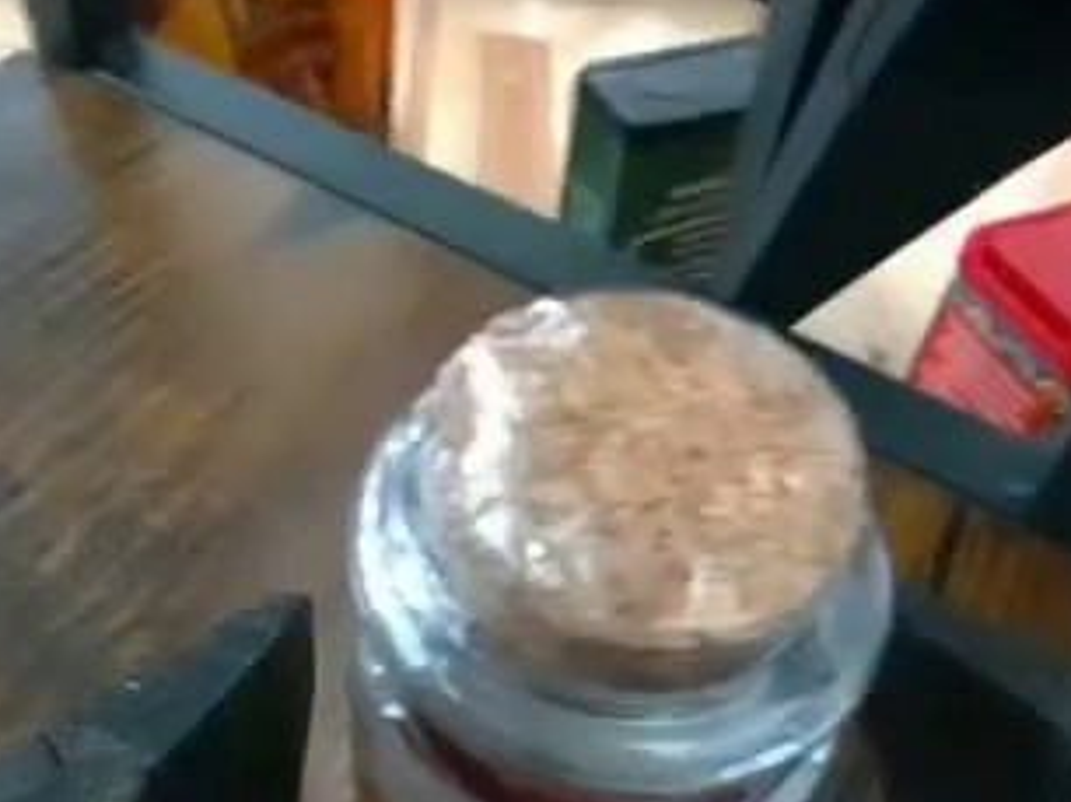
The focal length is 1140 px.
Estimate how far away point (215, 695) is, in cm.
8.0
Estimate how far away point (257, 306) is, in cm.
16.6
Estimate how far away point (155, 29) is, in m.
0.28
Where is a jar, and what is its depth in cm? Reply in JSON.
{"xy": [621, 555], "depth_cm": 7.6}
